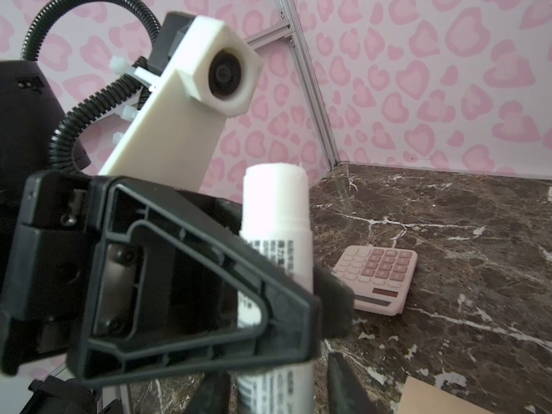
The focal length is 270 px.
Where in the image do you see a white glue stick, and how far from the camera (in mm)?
[275, 220], 83 mm

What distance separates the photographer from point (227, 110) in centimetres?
13.2

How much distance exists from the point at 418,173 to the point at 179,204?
2.103 ft

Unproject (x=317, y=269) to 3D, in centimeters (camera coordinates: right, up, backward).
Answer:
(1.5, -2.0, -9.6)

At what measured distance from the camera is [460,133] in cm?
55.4

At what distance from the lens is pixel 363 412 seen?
6.6 centimetres

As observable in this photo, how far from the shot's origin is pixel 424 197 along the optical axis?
0.543m

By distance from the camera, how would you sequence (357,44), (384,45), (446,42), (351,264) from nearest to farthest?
(351,264) → (446,42) → (384,45) → (357,44)

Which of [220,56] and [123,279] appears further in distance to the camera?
[220,56]

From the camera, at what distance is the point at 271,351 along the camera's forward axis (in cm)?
7.2

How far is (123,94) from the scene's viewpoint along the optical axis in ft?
0.410

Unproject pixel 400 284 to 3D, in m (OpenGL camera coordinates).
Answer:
(0.172, -0.100, -0.377)

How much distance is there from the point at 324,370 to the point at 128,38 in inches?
26.37

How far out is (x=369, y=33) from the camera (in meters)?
0.586

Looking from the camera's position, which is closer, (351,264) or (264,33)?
(351,264)

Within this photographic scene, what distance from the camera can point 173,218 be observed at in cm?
8.4

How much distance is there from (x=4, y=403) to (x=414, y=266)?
510 millimetres

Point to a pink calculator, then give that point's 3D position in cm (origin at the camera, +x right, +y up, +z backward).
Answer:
[376, 278], at (14.9, -9.9, -40.1)
